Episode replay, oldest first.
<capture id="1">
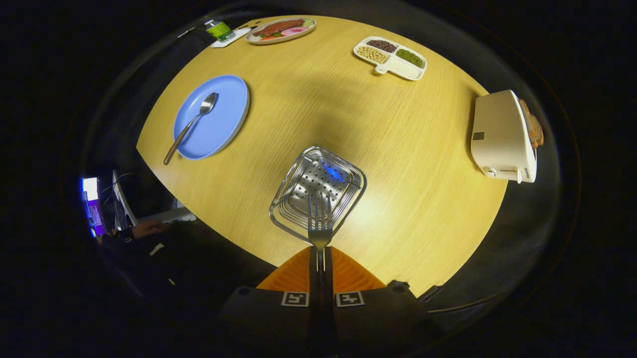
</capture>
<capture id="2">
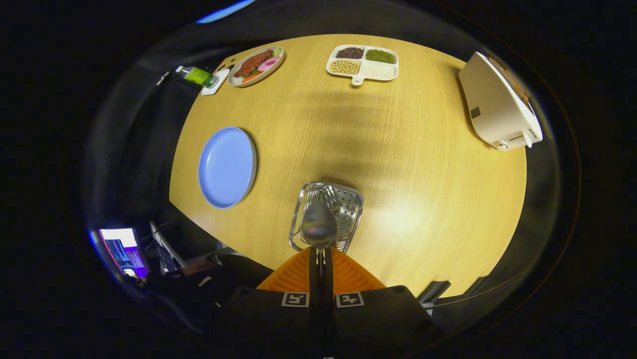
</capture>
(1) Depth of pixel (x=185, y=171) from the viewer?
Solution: 0.418 m
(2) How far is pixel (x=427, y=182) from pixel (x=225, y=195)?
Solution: 0.430 m
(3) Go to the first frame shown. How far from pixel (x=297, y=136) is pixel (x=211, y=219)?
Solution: 0.280 m
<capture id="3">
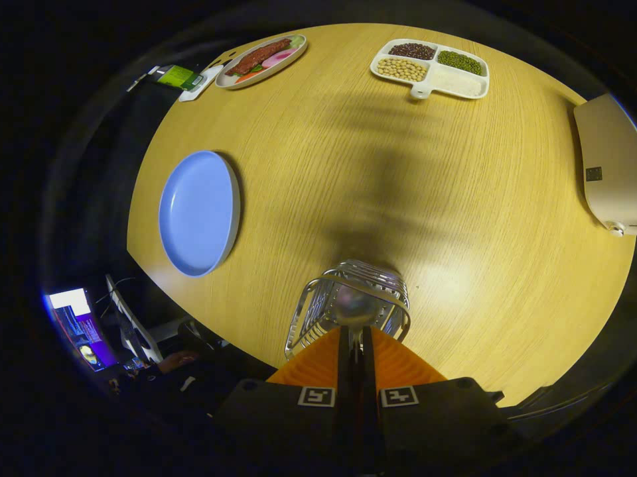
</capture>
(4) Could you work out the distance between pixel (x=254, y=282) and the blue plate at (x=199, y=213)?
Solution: 0.158 m
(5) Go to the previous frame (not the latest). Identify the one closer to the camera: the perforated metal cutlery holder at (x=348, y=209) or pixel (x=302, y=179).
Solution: the perforated metal cutlery holder at (x=348, y=209)
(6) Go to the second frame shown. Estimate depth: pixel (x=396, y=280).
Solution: 0.251 m
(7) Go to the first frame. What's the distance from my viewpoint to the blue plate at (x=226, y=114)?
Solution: 0.255 m
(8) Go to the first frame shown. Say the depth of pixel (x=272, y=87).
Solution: 0.251 m
